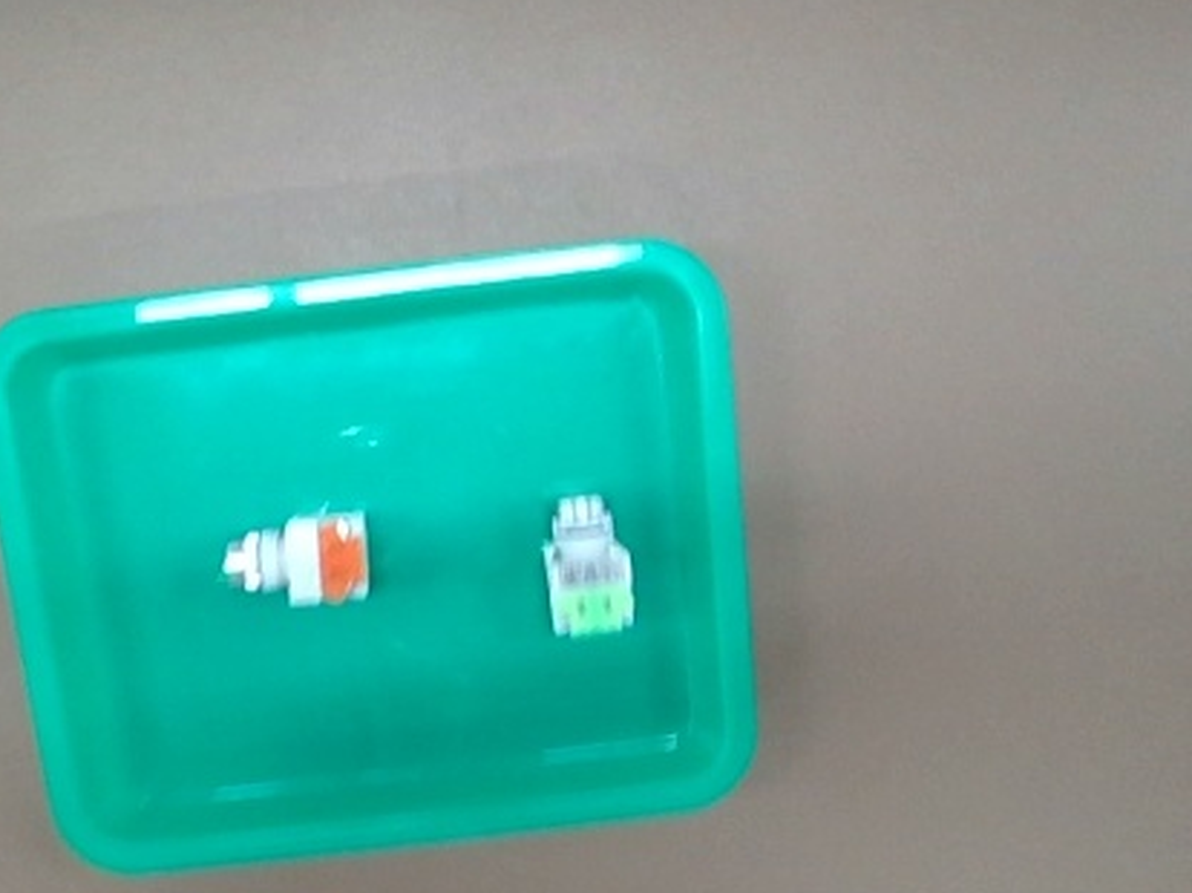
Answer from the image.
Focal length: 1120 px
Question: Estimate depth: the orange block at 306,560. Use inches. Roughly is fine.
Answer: 20 in

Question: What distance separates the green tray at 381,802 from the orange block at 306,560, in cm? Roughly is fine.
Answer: 12 cm

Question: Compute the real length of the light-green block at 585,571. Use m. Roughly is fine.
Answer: 0.06 m

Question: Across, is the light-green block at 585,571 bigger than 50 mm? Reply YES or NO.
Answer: NO

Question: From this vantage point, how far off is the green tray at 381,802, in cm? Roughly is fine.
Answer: 54 cm

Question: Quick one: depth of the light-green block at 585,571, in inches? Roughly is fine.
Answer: 20 in

